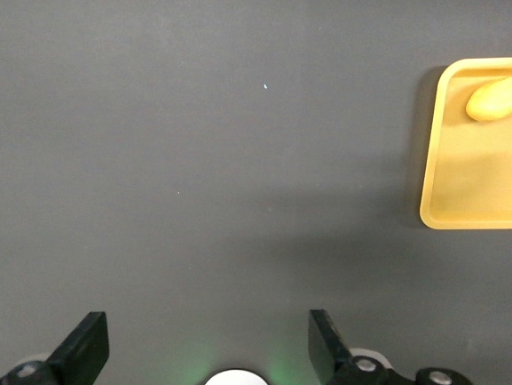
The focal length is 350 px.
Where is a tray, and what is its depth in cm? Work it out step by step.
Location: (441, 177)
Opposite edges: (465, 59), (465, 228)
Size in pixels = 228 - 59 = 169 px
Actual size ≈ 26.0 cm
Distance from the camera = focal length × actual size / size in pixels = 350 × 26.0 / 169 = 53.8 cm
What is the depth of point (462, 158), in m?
0.549
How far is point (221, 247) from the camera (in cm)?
61.9
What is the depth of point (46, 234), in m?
0.625
